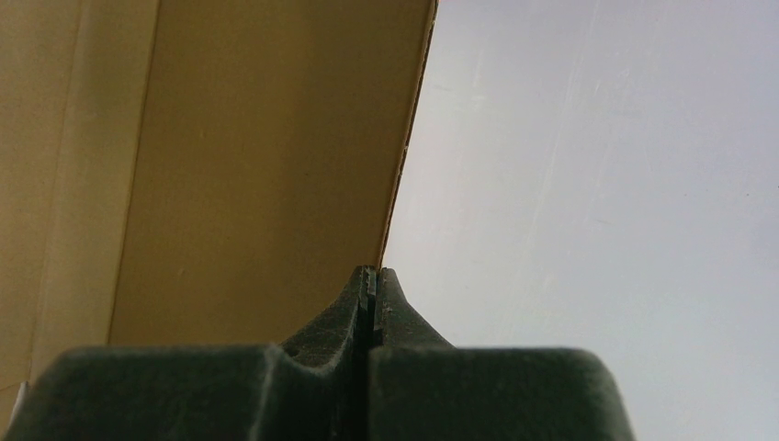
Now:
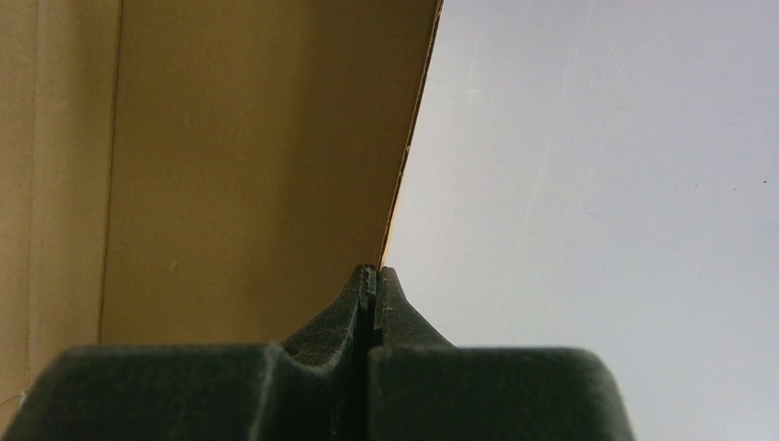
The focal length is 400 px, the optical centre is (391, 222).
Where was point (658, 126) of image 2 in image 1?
[663, 131]
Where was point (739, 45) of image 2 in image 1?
[744, 50]
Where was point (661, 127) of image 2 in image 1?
[667, 132]
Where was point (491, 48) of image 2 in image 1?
[494, 55]
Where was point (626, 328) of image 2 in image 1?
[634, 337]
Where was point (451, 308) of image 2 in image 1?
[456, 315]
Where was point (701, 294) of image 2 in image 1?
[711, 303]
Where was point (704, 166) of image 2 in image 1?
[711, 172]
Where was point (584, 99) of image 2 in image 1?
[588, 105]
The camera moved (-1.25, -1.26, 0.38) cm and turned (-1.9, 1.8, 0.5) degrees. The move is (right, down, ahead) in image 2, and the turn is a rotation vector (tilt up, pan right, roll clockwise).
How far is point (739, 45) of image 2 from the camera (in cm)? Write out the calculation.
In image 1: (744, 50)
Lens distortion: small
Without the rotation = (744, 50) rotated by (1.9, -1.8, -0.5) degrees = (726, 36)
Parallax in x = 726 − 739 = -13 px
Pixels from centre = 726 − 391 = 335 px
Depth = (focal length × move right − pixels from centre × move ahead) / parallax = (400 × (-1.25) − 335 × 0.38) / (-13) = (-500 − 127.3) / (-13) = -627.3 / (-13) = 48.3 cm
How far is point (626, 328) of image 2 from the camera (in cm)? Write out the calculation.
In image 1: (634, 337)
Lens distortion: small
Without the rotation = (634, 337) rotated by (1.9, -1.8, -0.5) degrees = (616, 319)
Parallax in x = 616 − 626 = -10 px
Pixels from centre = 616 − 391 = 225 px
Depth = (focal length × move right − pixels from centre × move ahead) / parallax = (400 × (-1.25) − 225 × 0.38) / (-10) = (-500 − 85.5) / (-10) = -585.5 / (-10) = 58.5 cm
